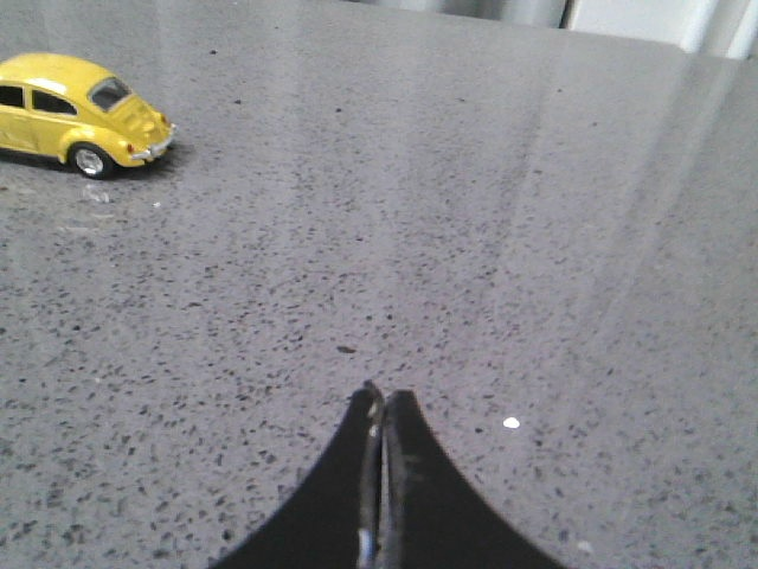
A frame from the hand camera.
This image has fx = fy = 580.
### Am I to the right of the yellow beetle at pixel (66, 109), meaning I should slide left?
yep

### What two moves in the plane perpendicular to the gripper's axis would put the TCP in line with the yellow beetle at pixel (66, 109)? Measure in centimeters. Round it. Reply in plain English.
The in-plane displacement from the gripper axis to the yellow beetle at pixel (66, 109) amounts to 13 cm left and 5 cm up.

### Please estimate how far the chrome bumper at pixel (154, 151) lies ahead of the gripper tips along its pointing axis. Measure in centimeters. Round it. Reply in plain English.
The gripper's remaining advance to be level with the chrome bumper at pixel (154, 151) is 17 cm.

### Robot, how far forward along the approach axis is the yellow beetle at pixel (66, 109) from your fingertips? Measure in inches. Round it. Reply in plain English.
Measured along the approach axis, the fingertips are short of the yellow beetle at pixel (66, 109) by 6 in.

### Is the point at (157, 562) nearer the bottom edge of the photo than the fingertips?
Yep.

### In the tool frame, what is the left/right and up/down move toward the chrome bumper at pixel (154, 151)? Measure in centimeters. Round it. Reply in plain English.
Aligning the claw with the chrome bumper at pixel (154, 151) in the gripper frame takes 10 cm left and 3 cm up.

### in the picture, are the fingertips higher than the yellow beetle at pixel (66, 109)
Nope.

